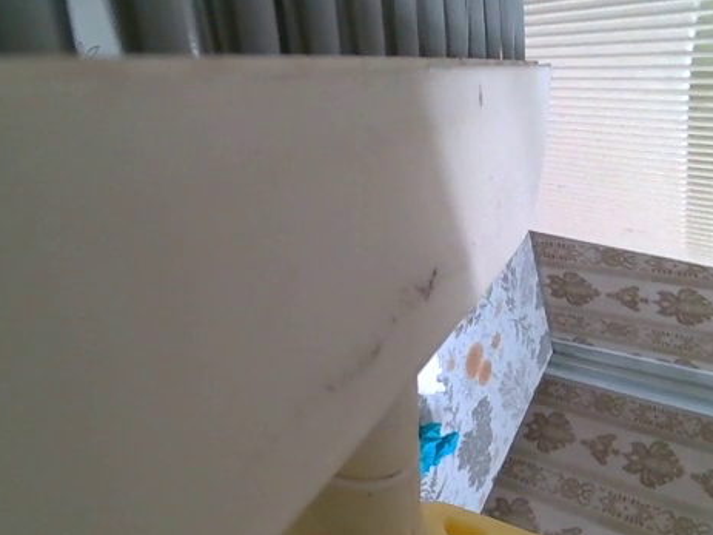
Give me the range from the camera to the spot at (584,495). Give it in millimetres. about 772 mm
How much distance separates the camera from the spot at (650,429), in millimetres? about 805 mm
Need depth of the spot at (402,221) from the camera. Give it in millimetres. about 64 mm
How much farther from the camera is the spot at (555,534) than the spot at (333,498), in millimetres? about 689 mm
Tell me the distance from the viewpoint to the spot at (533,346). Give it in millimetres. about 787 mm
